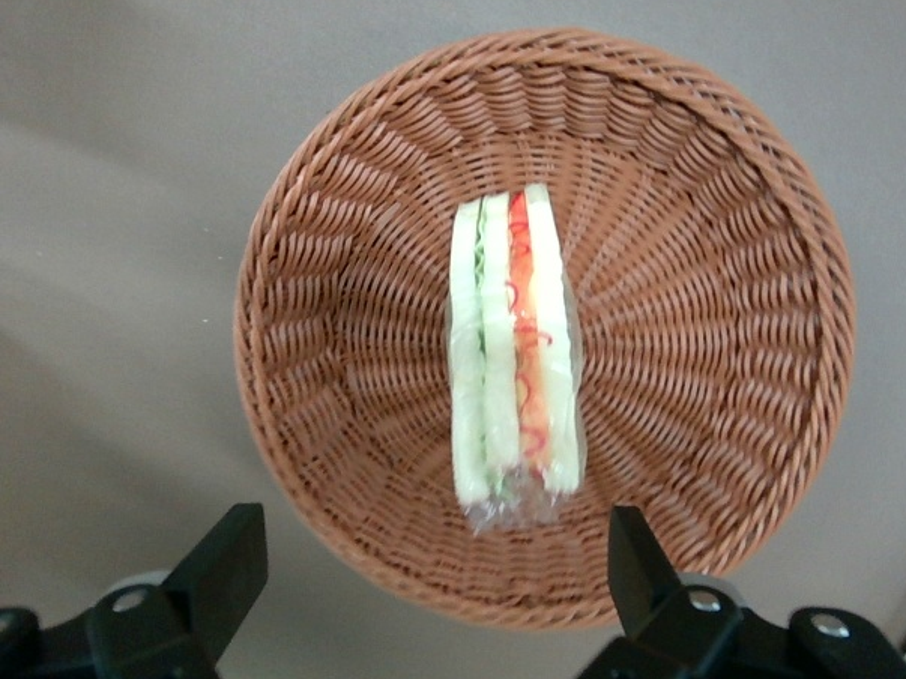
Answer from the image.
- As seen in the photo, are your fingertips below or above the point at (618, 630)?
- Above.
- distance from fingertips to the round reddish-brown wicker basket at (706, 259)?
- 207 mm.
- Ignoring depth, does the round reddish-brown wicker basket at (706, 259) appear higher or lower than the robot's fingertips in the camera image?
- Higher.
